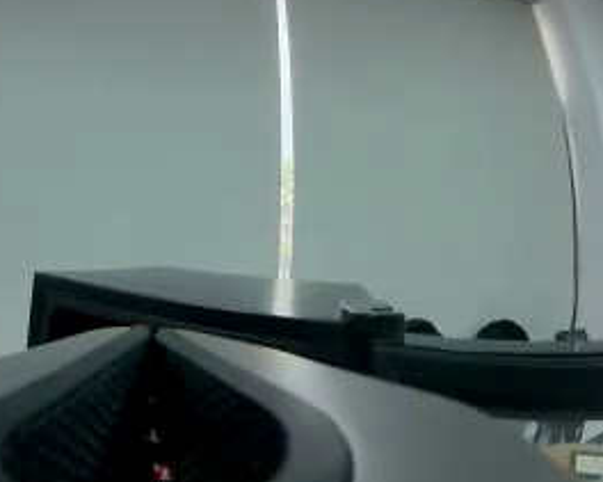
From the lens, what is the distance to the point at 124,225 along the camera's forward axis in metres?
1.154

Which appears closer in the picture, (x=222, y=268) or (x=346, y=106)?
(x=222, y=268)

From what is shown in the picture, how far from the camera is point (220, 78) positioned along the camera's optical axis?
4.154ft

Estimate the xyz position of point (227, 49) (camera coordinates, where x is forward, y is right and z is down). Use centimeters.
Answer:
(127.5, -26.0, -78.6)

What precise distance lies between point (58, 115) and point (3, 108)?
0.263m

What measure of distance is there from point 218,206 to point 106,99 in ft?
2.045

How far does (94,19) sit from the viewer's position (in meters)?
1.073

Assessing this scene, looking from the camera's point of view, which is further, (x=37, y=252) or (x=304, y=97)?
(x=304, y=97)

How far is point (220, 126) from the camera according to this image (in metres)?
1.268

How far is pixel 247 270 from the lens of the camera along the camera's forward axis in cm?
131.4

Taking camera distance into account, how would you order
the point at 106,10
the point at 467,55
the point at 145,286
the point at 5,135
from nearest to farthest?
the point at 145,286 < the point at 5,135 < the point at 106,10 < the point at 467,55

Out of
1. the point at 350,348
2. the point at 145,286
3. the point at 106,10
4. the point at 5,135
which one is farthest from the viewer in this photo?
the point at 106,10

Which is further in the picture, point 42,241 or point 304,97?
point 304,97

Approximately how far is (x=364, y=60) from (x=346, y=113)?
0.931 ft

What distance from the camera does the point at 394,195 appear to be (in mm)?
1518

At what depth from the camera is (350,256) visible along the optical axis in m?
1.452

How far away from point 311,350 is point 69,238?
114.7 centimetres

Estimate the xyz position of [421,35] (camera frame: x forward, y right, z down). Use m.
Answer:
(1.603, 0.656, -0.949)

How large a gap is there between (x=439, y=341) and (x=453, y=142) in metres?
1.589

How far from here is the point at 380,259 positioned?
1.497 meters

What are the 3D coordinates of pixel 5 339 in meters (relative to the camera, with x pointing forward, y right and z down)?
(1.008, -1.069, 0.453)

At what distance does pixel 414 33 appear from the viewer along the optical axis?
1591 millimetres

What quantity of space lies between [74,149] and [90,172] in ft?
0.385
